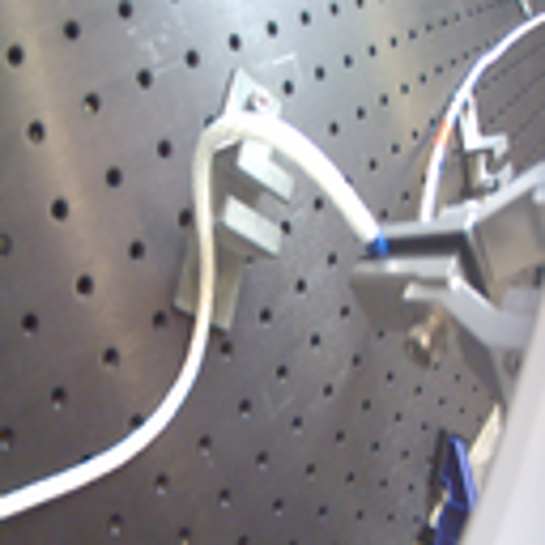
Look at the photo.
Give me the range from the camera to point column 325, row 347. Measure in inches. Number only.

9.6

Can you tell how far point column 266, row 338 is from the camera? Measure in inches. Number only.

8.6

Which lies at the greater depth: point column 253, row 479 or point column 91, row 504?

point column 253, row 479

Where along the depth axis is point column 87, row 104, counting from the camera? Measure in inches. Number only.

6.6

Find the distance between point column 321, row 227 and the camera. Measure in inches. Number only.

9.4

